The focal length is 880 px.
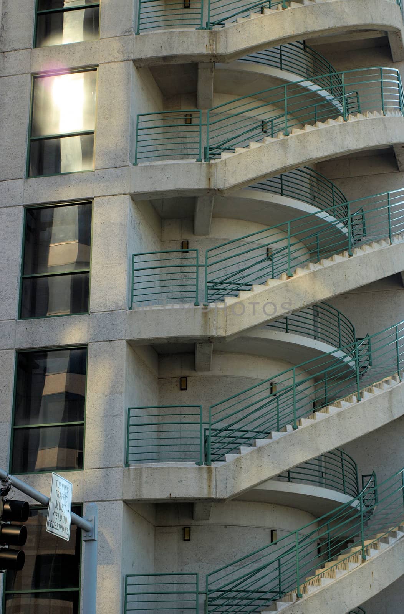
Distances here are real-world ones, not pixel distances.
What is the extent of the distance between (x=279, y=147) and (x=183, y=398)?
21.3ft

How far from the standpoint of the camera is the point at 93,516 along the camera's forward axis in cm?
1502

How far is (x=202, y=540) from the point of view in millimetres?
19875

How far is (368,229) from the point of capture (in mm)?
25062

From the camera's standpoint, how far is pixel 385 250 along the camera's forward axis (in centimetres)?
2100

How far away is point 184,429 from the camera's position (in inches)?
810

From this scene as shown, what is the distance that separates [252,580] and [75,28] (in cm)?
1439

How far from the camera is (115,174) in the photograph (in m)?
20.8

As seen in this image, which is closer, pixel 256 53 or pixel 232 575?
pixel 232 575

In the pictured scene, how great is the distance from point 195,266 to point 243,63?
255 inches

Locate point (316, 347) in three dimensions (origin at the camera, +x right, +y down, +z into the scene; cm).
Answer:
(278, 97, 2119)

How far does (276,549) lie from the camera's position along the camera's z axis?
65.5 ft

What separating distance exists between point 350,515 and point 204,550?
14.2 ft

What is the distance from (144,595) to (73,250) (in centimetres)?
791

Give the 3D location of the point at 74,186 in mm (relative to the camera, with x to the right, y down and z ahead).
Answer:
(-3042, -2868, 20844)

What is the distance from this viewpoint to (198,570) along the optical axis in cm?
1962

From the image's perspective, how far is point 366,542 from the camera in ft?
60.6

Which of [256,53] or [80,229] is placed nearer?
[80,229]

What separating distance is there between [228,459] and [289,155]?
7.52 meters

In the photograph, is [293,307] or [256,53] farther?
[256,53]

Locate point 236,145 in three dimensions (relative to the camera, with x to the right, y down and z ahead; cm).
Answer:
(92, -431, 2334)
